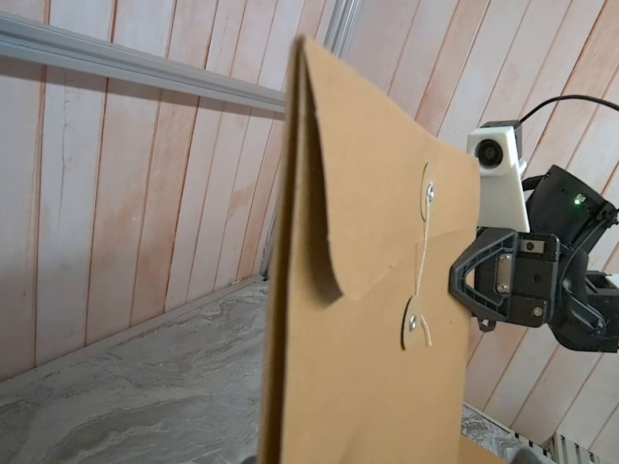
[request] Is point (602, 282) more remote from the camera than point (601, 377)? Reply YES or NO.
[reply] NO.
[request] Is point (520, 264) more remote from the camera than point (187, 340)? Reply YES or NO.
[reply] NO.
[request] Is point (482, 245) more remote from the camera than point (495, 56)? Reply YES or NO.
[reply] NO.
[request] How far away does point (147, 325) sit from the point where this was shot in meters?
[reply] Approx. 0.698 m.
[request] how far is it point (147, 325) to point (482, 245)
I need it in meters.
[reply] Approx. 0.610 m.
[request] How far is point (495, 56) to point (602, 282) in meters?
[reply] Approx. 0.513 m.
